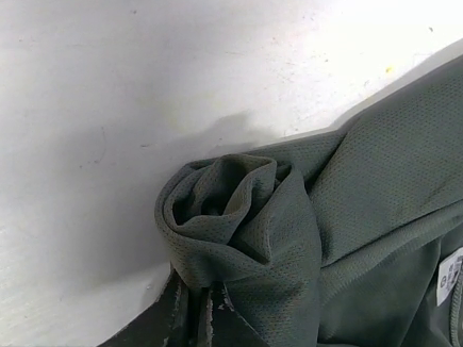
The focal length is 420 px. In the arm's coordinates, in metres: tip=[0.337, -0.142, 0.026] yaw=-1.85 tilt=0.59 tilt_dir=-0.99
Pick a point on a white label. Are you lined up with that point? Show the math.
White label: pixel (449, 266)
Where the gripper would land: (184, 257)
Error right in the image ≈ 0.151 m
Error up in the image ≈ -0.035 m
Image right, in the arm's axes = (cos(yaw), sin(yaw)) = (cos(-1.85), sin(-1.85)) = (-0.276, -0.961)
Image up, in the arm's axes = (-sin(yaw), cos(yaw)) = (0.961, -0.276)
Move = error right · image right + error up · image up = 0.151 · (-0.276, -0.961) + (-0.035) · (0.961, -0.276) = (-0.075, -0.135) m
Goal = tip + move = (0.337, -0.142) + (-0.075, -0.135) = (0.262, -0.277) m
Length of the move = √((-0.075)² + (-0.135)²) = 0.154 m
Lined up (within 0.02 m)? 0.154 ≥ 0.02, so no
